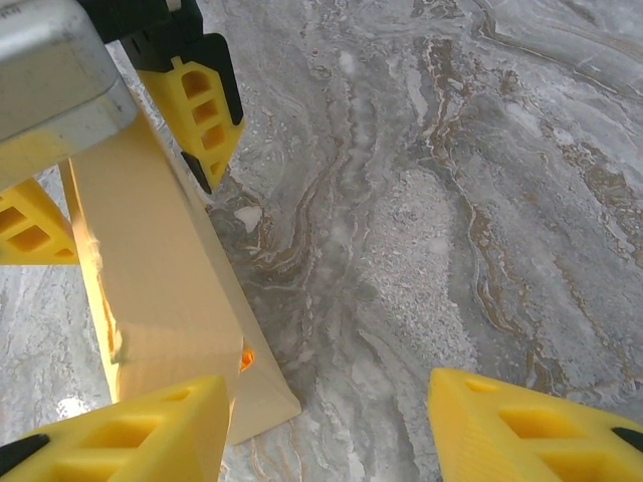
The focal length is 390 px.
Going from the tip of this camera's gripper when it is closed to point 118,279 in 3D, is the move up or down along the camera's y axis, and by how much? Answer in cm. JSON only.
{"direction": "up", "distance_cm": 2.3}

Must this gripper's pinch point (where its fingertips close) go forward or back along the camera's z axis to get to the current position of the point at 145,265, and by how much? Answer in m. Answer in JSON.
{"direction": "forward", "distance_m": 0.038}

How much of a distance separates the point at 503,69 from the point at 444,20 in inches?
3.44

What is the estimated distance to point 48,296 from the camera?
0.252 meters

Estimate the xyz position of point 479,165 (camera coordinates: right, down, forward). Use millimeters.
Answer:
(112, -54, 278)

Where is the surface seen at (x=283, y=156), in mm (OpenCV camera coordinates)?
(-30, -65, 299)

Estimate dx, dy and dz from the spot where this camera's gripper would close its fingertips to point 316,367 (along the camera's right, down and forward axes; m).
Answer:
(-0.004, 0.034, 0.122)

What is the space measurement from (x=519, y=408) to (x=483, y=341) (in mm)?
156

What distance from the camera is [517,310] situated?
22.2 centimetres

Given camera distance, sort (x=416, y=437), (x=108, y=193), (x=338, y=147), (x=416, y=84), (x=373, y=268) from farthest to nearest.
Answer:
(x=416, y=84) → (x=338, y=147) → (x=373, y=268) → (x=416, y=437) → (x=108, y=193)

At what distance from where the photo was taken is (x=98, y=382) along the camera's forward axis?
0.724 ft

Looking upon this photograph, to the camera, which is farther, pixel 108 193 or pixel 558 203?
pixel 558 203

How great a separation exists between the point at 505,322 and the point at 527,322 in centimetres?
1.2

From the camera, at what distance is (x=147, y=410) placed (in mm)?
72

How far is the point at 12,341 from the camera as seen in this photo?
0.238 meters

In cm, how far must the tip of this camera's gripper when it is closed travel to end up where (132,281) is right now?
7.4

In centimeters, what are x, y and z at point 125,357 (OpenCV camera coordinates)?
(-5.7, 3.4, 11.2)

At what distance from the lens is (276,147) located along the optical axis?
0.304 meters

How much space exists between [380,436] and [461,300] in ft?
0.289

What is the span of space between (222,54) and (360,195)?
0.477 ft

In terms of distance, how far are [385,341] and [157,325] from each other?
13.6 cm

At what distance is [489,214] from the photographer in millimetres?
257

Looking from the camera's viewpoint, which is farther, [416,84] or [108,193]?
[416,84]

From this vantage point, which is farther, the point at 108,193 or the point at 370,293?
the point at 370,293

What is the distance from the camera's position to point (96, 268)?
12.6cm

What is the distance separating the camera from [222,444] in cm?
9.1

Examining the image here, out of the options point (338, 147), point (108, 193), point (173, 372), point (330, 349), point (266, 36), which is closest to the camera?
point (173, 372)
